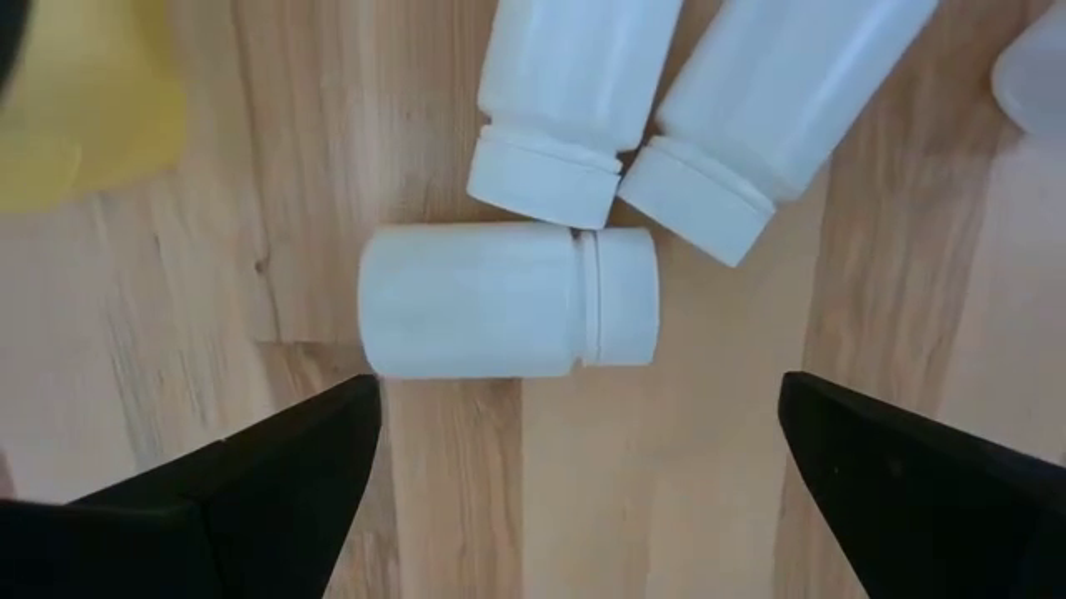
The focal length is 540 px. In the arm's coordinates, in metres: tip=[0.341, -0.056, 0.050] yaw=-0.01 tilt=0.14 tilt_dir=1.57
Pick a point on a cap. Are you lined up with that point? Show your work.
Cap: at (702, 200)
Where the gripper would land: (578, 362)
Error right in the image: about 0.028 m
Error up in the image: about 0.039 m
Image right, in the arm's axes = (cos(yaw), sin(yaw)) = (cos(-0.01), sin(-0.01)) = (1.000, -0.010)
Image up, in the arm's axes = (-sin(yaw), cos(yaw)) = (0.010, 1.000)
Move = error right * image right + error up * image up = 0.028 * (1.000, -0.010) + 0.039 * (0.010, 1.000) = (0.028, 0.039) m
Goal = tip + move = (0.341, -0.056) + (0.028, 0.039) = (0.369, -0.017) m
Distance to move = sqrt(0.028^2 + 0.039^2) = 0.048 m
Lined up (within 0.02 m)? 0.048 >= 0.02, so no
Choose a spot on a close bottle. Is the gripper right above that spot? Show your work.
Close bottle: at (575, 57)
Where the gripper would land: (578, 362)
Error right in the image: about -0.002 m
Error up in the image: about 0.068 m
Image right, in the arm's axes = (cos(yaw), sin(yaw)) = (cos(-0.01), sin(-0.01)) = (1.000, -0.010)
Image up, in the arm's axes = (-sin(yaw), cos(yaw)) = (0.010, 1.000)
Move = error right * image right + error up * image up = -0.002 * (1.000, -0.010) + 0.068 * (0.010, 1.000) = (-0.001, 0.068) m
Goal = tip + move = (0.341, -0.056) + (-0.001, 0.068) = (0.340, 0.012) m
Distance to move = sqrt((-0.001)^2 + 0.068^2) = 0.068 m
Lined up (within 0.02 m)? 0.068 >= 0.02, so no
